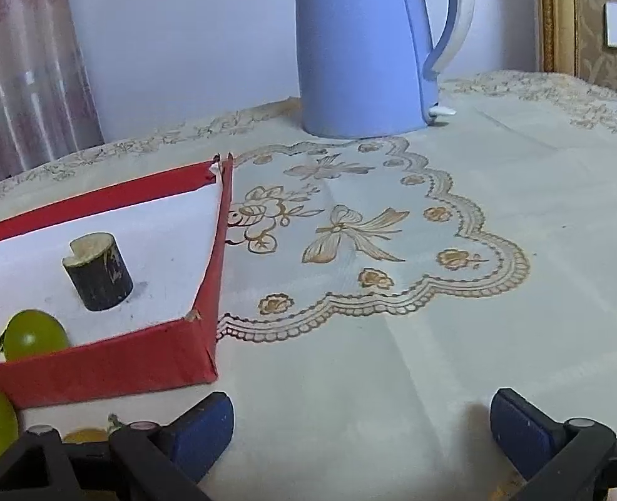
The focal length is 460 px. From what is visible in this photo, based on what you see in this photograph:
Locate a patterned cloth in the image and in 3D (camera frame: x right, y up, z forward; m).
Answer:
(554, 259), at (0.134, -0.003, 0.232)

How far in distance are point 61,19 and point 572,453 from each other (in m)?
1.544

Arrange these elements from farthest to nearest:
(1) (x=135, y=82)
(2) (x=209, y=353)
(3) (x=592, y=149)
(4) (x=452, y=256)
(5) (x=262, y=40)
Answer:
(1) (x=135, y=82) → (5) (x=262, y=40) → (3) (x=592, y=149) → (4) (x=452, y=256) → (2) (x=209, y=353)

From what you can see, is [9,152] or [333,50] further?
[9,152]

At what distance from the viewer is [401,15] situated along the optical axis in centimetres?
41.5

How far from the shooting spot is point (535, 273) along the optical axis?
223 millimetres

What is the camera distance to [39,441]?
0.078 m

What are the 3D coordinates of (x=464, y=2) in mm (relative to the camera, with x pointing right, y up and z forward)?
(138, 236, 376)

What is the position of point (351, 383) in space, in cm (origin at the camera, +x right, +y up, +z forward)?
(1.7, -5.3, 18.2)

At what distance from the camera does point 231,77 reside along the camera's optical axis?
1158 mm

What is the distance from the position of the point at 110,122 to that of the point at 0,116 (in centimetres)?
36.4

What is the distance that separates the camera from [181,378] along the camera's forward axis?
191 mm

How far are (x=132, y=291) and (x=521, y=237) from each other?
235 millimetres

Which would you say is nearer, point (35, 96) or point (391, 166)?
point (391, 166)

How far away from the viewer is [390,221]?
0.297 m

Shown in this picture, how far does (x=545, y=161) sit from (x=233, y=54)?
0.967 meters

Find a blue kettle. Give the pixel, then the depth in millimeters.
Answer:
(367, 39), 427 millimeters

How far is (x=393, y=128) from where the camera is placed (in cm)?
46.3

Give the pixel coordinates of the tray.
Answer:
[116,371]

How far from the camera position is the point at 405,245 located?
0.267 metres
